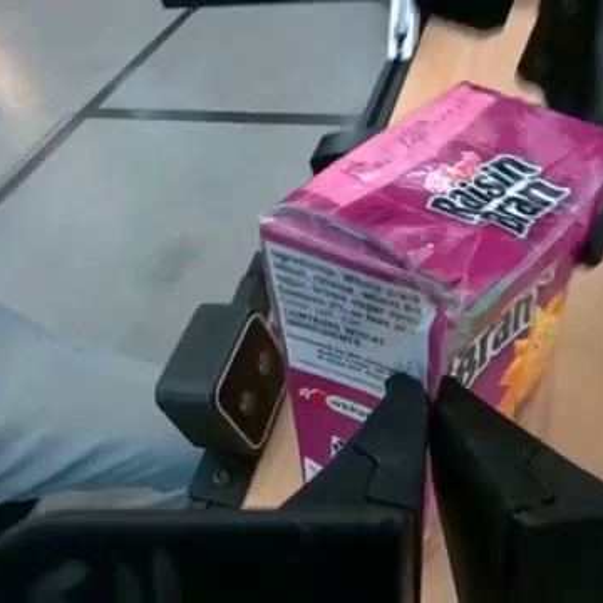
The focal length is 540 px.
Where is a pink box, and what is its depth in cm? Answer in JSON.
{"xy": [424, 240], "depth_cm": 9.6}
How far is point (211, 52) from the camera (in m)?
2.40
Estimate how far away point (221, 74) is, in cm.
225.3
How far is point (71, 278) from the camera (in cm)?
153.0
